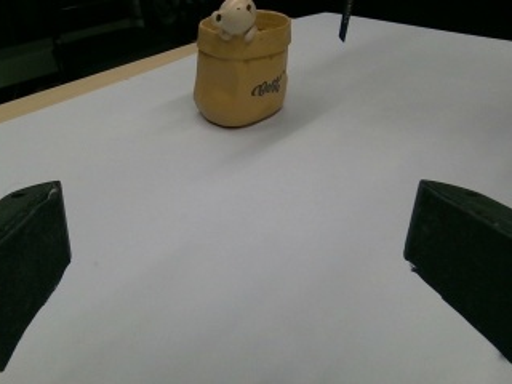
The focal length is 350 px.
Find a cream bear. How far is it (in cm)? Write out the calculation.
Pixel: (234, 16)
Edges: (213, 21), (255, 21)
Span in pixels = 255 − 213 = 42 px
True span ≈ 3.0 cm
Distance from the camera = focal length × true span / span in pixels = 350 × 3.0 / 42 = 25.0 cm
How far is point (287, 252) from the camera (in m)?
0.195
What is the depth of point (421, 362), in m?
0.145
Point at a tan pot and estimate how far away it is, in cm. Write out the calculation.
Pixel: (242, 77)
Edges: (197, 65), (285, 71)
Span in pixels = √((285 − 197)² + (71 − 65)²) = 88 px
True span ≈ 7.4 cm
Distance from the camera = focal length × true span / span in pixels = 350 × 7.4 / 88 = 29.4 cm
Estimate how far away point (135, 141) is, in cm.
29.6
